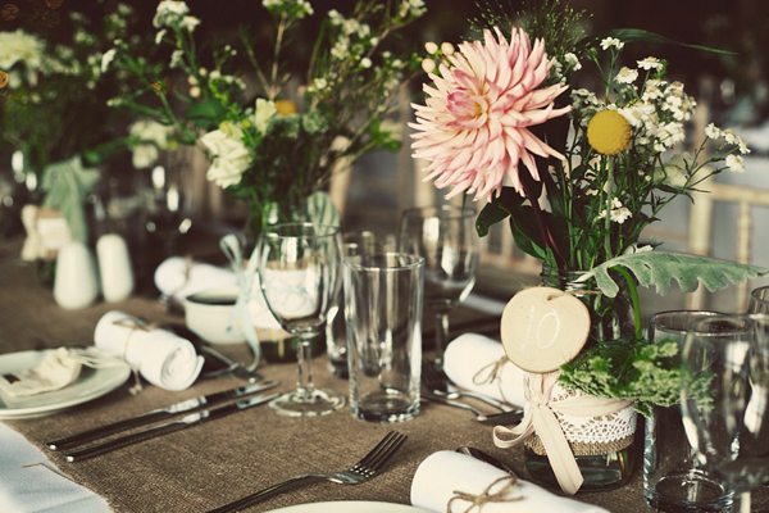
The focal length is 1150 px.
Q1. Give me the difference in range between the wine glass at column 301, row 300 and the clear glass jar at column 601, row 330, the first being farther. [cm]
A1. 16.2 cm

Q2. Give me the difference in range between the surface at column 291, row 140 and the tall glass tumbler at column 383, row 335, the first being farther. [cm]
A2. 19.3 cm

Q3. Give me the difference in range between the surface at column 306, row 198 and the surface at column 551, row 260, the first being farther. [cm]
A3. 31.7 cm

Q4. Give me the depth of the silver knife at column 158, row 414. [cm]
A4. 101.0 cm

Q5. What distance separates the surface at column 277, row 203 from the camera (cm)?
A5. 114.8 cm

